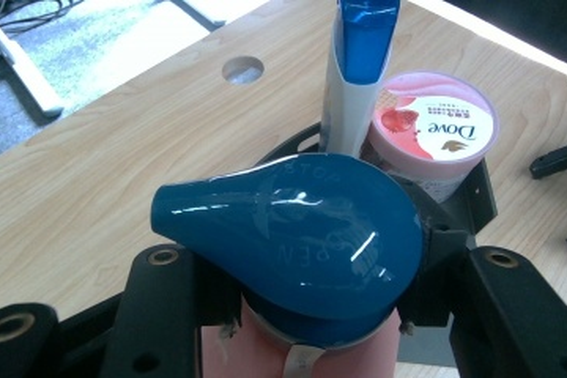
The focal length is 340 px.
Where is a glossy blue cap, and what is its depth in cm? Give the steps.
Position in the image: (301, 222)
Opposite edges: (233, 173), (394, 300)
Apparent span = √((394 − 233)² + (300 − 173)²) = 205 px
Real span ≈ 4.4 cm
Depth = focal length × real span ÷ apparent span = 340 × 4.4 ÷ 205 = 7.3 cm
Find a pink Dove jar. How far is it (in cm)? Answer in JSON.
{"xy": [432, 137], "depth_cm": 25.0}
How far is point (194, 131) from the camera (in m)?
0.356
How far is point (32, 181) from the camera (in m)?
0.331
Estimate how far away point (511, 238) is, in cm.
28.2
